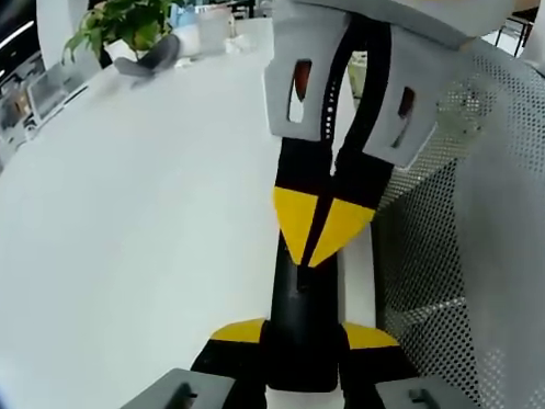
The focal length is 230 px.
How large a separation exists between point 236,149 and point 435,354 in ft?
0.818

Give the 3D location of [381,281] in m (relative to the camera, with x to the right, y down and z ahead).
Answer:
(0.083, 0.060, 0.159)

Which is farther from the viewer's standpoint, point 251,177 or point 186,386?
point 251,177

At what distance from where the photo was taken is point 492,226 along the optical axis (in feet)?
0.351

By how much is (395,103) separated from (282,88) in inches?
1.92

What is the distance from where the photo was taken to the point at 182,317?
0.132 m

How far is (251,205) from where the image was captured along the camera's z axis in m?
0.185

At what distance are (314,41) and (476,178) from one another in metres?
0.160

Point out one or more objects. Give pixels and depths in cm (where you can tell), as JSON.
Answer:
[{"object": "green plant", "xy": [125, 18]}, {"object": "black remote control", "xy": [301, 304], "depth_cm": 13.0}]

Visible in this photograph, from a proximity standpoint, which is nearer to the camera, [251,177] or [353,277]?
[353,277]

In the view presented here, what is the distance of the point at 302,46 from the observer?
0.080 meters

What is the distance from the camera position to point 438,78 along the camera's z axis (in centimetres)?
6.9

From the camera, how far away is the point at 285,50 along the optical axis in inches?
3.25

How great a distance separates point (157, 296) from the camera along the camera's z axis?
5.57 inches

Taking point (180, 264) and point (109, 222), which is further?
point (109, 222)

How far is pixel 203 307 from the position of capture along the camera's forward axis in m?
0.136

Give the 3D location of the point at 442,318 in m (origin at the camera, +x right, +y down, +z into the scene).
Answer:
(0.114, 0.080, 0.114)

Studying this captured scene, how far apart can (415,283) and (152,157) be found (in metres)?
0.286
